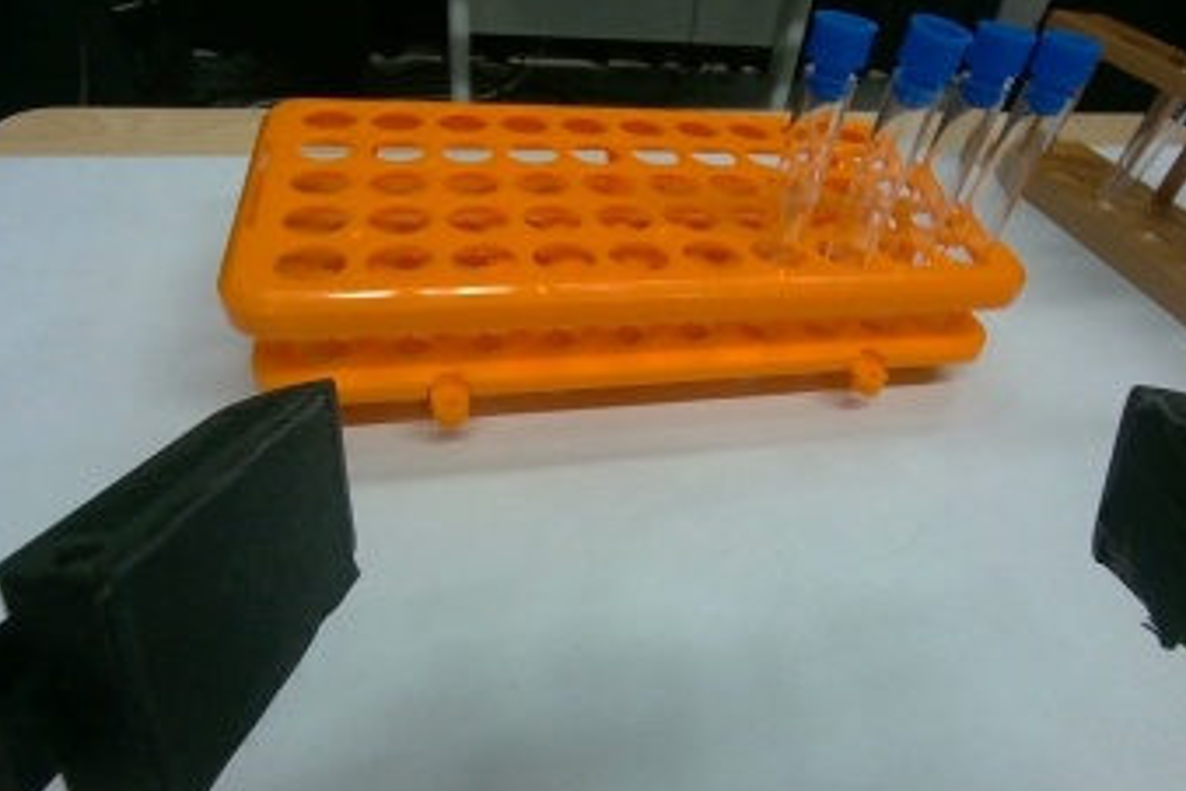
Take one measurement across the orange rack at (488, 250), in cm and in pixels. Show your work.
Real size ≈ 23.9 cm
Edges: (226, 256), (1019, 283)
Size in the image = √((1019 - 226)² + (283 - 256)²) = 793 px
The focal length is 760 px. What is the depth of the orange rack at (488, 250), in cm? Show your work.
Depth = focal length × real size / size in the image = 760 × 23.9 / 793 = 22.9 cm
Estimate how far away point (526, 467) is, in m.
0.222
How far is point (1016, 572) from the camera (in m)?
0.217
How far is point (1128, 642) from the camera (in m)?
0.204
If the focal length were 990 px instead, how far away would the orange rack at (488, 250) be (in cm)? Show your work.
Depth = focal length × real size / size in the image = 990 × 23.9 / 793 = 29.8 cm
